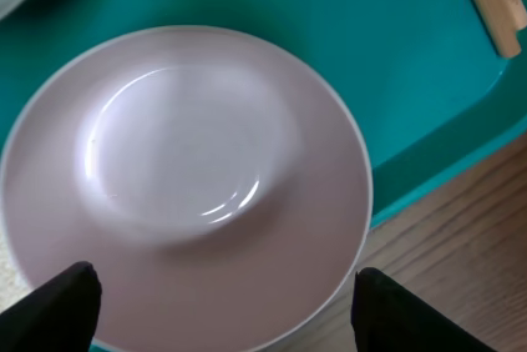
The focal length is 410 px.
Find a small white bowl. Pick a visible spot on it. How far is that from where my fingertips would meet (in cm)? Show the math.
Where the fingertips would meet: pixel (224, 284), depth ≈ 9.5 cm
Small white bowl: pixel (183, 175), depth ≈ 16.9 cm
Forward = object depth − fingertip depth = 16.9 − 9.5 = 7.4 cm
Right of the fingertips ≈ -1.8 cm
Down from the fingertips ≈ -1.9 cm
Distance = √(forward² + right² + down²) = √(7.4² + (-1.8)² + (-1.9)²) = 7.8 cm
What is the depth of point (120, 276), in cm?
16.5
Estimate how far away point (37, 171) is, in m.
0.139
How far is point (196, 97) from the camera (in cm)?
16.0
